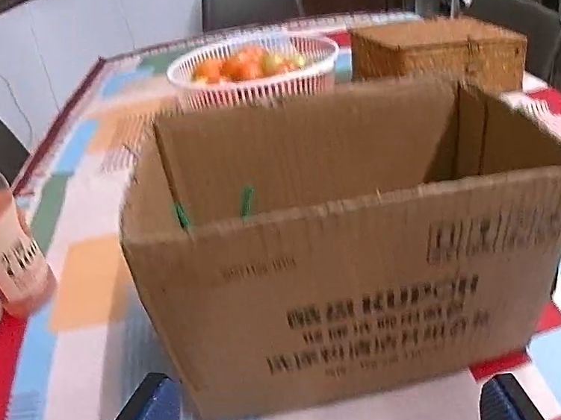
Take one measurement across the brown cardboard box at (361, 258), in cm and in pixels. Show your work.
Physical size ≈ 20.2 cm
Opposite edges: (335, 92), (382, 388)
Size in the image = √((382 - 335)² + (388 - 92)²) = 300 px
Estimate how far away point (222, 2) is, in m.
1.51
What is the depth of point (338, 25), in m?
1.04
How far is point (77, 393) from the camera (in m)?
0.30
